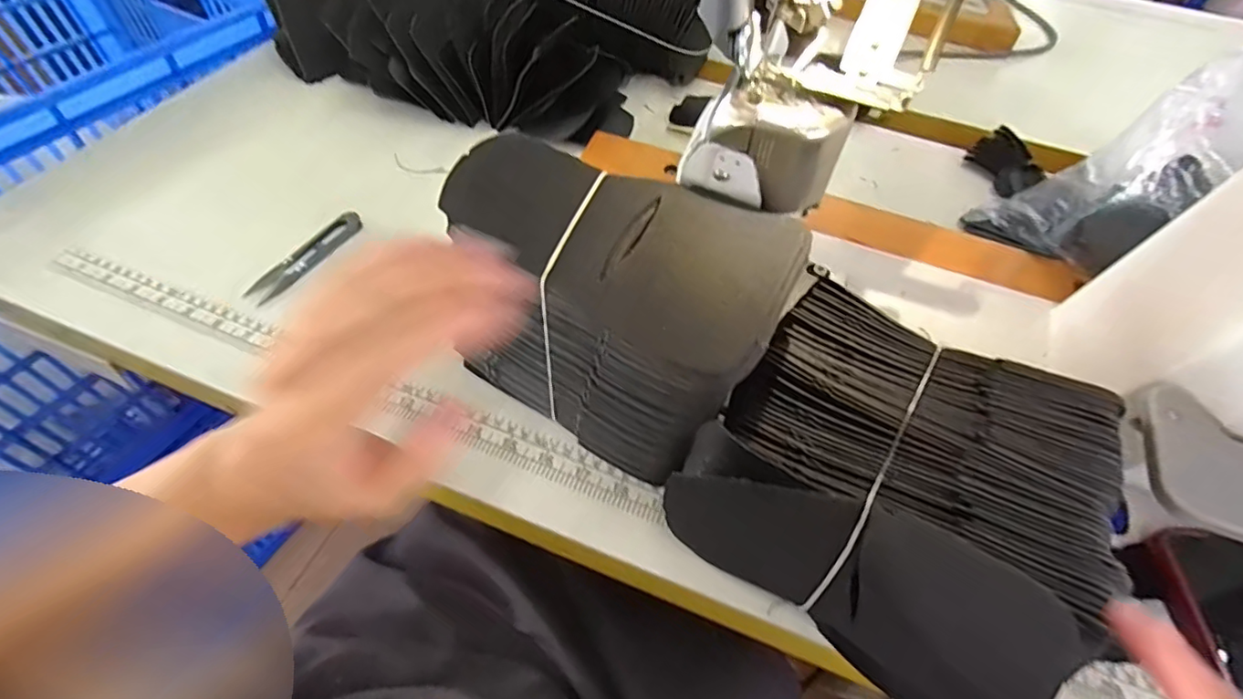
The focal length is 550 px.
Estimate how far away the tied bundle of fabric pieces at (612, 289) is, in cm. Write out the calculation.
Endpoints: (438, 202), (759, 362)
Physical size ≈ 21.1 cm
Size in the image = √((759 - 438)² + (362 - 202)²) = 359 px
Depth = focal length × physical size / size in the image = 550 × 21.1 / 359 = 32.3 cm
